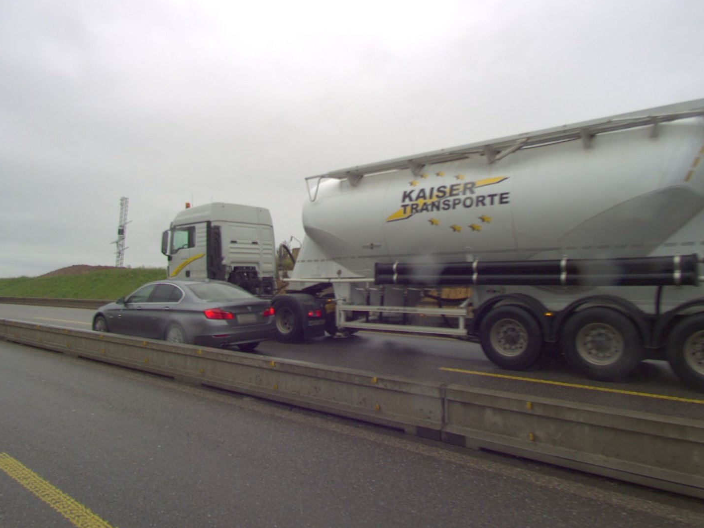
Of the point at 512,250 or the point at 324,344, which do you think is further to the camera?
the point at 512,250

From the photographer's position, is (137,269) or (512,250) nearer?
(512,250)

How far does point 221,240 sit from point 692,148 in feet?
32.4

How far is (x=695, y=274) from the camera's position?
6.74 m

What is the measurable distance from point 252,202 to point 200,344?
495 centimetres

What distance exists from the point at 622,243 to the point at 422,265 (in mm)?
3307

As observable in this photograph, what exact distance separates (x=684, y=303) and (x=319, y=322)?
16.3ft

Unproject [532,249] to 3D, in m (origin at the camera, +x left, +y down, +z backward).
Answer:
(-2.85, -0.22, -7.98)

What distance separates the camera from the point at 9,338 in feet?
37.5

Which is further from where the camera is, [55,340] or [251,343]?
[55,340]

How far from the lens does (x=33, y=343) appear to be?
10517mm

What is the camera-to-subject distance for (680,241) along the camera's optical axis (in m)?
6.80

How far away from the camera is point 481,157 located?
8709 mm

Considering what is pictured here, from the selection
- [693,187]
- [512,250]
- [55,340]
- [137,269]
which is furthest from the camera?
[137,269]

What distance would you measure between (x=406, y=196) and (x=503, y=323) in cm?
353

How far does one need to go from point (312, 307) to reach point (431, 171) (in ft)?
11.5

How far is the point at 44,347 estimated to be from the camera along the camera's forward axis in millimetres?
10121

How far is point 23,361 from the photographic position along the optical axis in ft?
28.7

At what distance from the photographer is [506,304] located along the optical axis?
1057cm

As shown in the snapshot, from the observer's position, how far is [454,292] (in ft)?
30.1

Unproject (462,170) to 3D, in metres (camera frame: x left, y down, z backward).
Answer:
(-1.92, -1.58, -8.73)

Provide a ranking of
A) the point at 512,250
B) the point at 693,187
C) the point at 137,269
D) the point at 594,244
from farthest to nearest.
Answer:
1. the point at 137,269
2. the point at 512,250
3. the point at 594,244
4. the point at 693,187

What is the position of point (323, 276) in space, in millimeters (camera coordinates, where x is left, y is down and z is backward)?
(707, 292, -12226)
